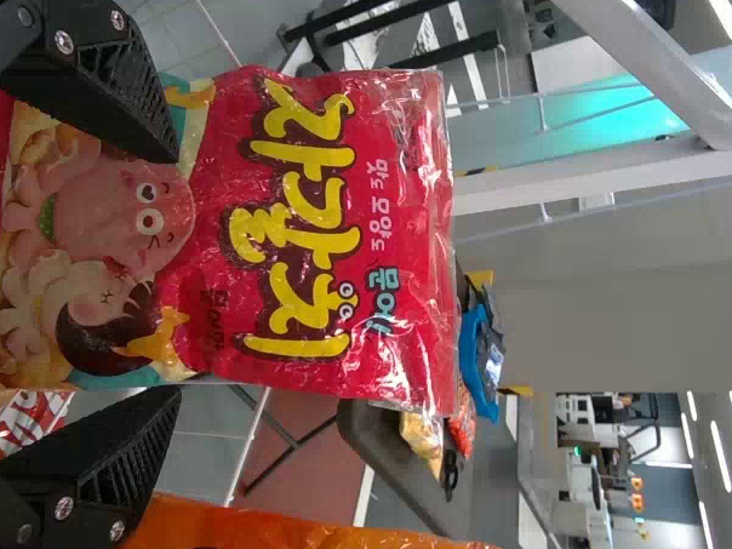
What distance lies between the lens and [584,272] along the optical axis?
1.578m

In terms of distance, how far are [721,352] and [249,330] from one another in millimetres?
1887

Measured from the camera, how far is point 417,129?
23.9cm

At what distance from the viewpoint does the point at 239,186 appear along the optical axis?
19.7 centimetres

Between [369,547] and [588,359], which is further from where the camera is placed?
[588,359]

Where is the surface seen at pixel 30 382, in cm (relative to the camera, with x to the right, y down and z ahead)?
(-13.8, 4.4, 19.4)

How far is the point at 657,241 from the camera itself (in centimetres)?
147.1

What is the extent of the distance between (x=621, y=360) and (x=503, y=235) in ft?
2.216

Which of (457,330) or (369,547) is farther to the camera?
(457,330)

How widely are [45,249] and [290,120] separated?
112 millimetres

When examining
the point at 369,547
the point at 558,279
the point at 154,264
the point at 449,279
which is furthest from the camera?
the point at 558,279

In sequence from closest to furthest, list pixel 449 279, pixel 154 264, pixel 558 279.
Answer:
pixel 154 264 < pixel 449 279 < pixel 558 279

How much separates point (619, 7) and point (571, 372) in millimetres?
1985

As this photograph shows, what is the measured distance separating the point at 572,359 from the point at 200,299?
6.318 feet

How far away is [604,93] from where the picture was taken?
1.792 meters

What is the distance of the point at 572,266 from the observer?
159.5 cm

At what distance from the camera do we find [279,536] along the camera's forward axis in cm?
13.0

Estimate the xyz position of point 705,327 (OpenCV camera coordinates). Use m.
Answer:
(1.109, 0.174, 1.547)

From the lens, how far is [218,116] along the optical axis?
20.1 centimetres

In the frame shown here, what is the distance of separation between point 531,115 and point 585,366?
1.048 meters

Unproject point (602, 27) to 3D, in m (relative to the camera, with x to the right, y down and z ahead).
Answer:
(0.086, -0.090, 0.171)

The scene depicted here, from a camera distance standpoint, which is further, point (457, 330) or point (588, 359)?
point (588, 359)

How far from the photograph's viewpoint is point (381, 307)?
0.702 ft
